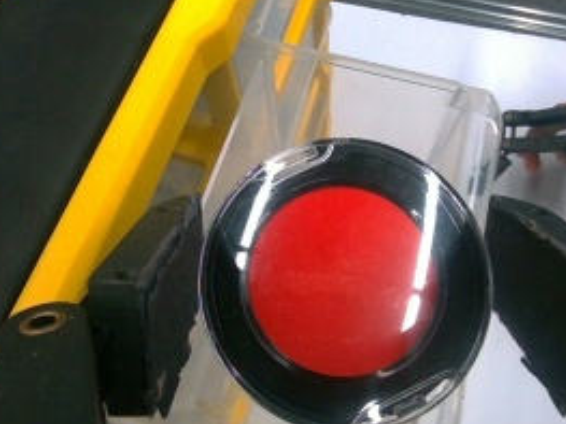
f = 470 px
Operator: Pixel (145, 108) vs pixel (528, 293): is the first one farther from the camera? Yes or no?
Robot: Yes
Operator: So how far away from us is pixel (149, 390) in this picture?
Robot: 71 mm
Operator: Estimate the real-world distance between pixel (528, 293) and pixel (313, 190).
Robot: 43 mm
Operator: Who's farther from the camera here, pixel (257, 235) or pixel (502, 106)?
Robot: Pixel (502, 106)
Operator: So how far away from us is pixel (313, 190) in this picture?
Robot: 87 mm
Operator: How far do you reckon pixel (149, 390) is from pixel (472, 276)?
Robot: 57 mm
Operator: What is the Euclidean distance between pixel (257, 235) and pixel (502, 106)?
Robot: 459 mm
Operator: what is distance of pixel (472, 276) to the camera
Robot: 82 mm
